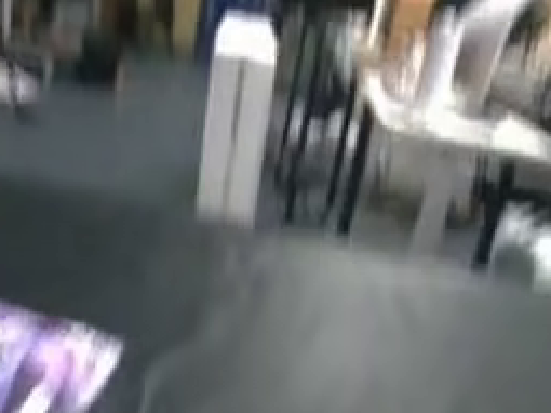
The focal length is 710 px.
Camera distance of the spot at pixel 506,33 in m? 2.38 m
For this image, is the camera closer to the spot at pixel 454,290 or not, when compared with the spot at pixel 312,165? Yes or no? yes
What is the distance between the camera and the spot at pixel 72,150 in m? 3.75 m
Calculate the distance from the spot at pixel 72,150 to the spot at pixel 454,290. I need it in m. 3.35 m
